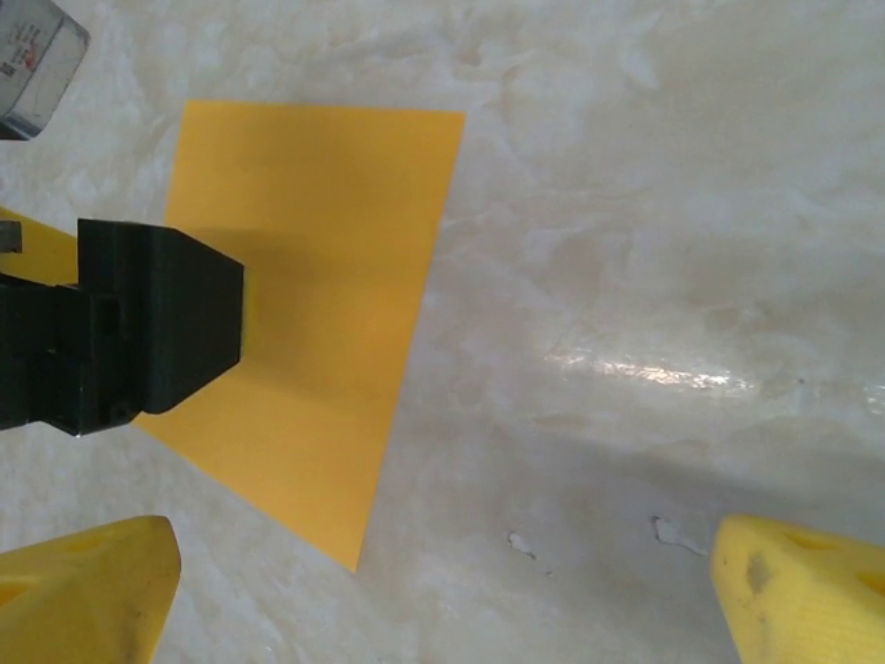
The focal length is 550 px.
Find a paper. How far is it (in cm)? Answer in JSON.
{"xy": [324, 199], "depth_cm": 25.2}
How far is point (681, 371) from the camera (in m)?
0.17
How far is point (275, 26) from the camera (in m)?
0.28
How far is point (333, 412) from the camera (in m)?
0.24
